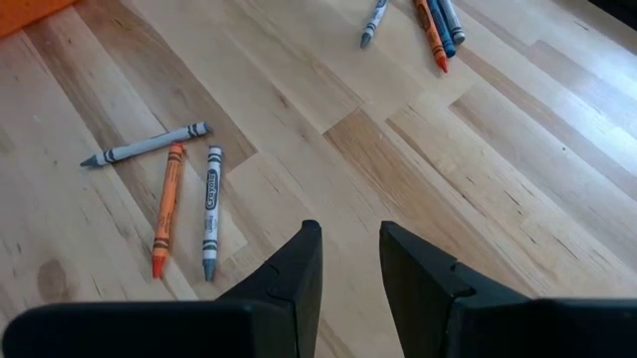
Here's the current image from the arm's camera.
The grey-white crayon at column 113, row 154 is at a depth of 226 mm.
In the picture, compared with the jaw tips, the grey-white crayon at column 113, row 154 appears higher.
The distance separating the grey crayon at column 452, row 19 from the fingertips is 247 mm.
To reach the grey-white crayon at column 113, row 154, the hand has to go left.
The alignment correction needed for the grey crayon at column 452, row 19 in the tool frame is 98 mm right and 88 mm up.
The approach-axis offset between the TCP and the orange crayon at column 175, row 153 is 123 mm.
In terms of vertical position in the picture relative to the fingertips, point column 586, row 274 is further down.
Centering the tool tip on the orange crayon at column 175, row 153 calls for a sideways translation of 117 mm left.
